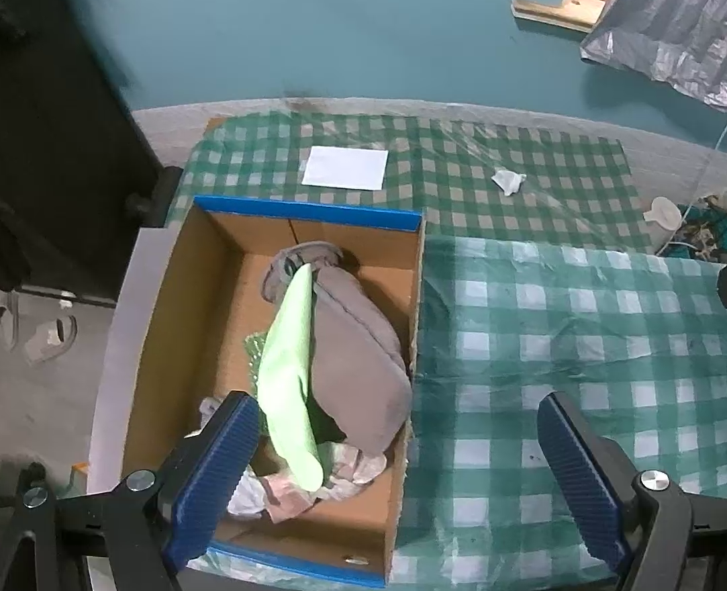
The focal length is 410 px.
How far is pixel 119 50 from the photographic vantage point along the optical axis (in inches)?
31.14

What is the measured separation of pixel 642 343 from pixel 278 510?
1.446 feet

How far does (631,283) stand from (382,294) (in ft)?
1.033

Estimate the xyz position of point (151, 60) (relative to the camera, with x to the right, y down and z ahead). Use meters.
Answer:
(-0.563, -0.596, 0.834)

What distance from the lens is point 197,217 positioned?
385 millimetres

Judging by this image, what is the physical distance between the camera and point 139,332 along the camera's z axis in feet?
1.437

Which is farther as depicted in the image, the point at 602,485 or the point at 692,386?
the point at 692,386

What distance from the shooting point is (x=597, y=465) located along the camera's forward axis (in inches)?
3.03

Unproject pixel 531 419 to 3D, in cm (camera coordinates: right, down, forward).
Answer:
(17.2, 13.0, 38.8)

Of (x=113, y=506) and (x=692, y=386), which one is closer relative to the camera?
(x=113, y=506)

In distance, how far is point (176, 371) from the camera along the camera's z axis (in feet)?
1.231

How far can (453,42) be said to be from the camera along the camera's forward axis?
0.770 metres

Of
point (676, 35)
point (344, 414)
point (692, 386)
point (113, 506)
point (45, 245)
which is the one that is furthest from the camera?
point (45, 245)

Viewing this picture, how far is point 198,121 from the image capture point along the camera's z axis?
1.048m

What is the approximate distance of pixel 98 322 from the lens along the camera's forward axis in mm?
1217

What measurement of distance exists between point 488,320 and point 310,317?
196 mm

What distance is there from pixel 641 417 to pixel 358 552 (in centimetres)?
33.9

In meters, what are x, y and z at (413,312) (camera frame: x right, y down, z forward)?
(0.042, 0.014, 0.345)

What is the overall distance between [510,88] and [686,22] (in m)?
0.477

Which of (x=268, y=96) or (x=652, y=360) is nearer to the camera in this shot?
(x=652, y=360)

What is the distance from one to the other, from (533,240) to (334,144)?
53.0 cm

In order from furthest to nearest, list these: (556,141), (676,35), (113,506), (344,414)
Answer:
(556,141) → (676,35) → (344,414) → (113,506)

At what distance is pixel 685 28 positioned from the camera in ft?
1.734
